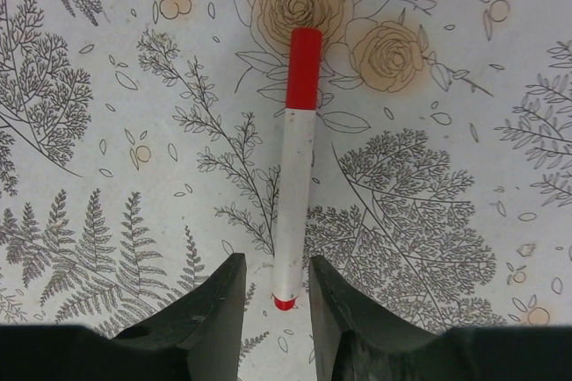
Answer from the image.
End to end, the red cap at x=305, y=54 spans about 3 cm.
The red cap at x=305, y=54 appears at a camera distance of 15 cm.
